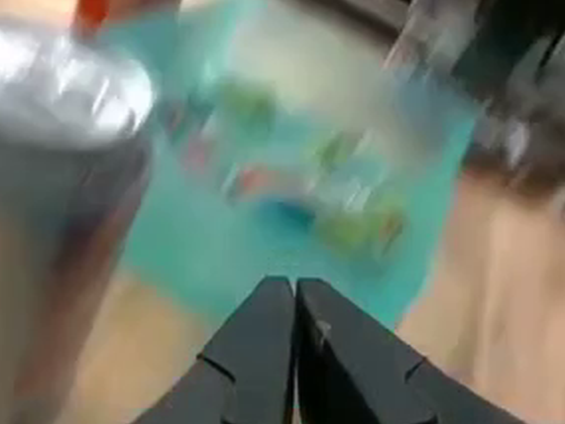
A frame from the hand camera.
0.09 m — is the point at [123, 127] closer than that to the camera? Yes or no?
no

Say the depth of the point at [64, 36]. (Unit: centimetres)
16.2

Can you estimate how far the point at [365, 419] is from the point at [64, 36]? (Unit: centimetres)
13.3

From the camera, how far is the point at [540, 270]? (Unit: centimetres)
44.6

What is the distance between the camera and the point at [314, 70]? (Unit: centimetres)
46.8

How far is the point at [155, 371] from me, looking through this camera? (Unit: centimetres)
24.6

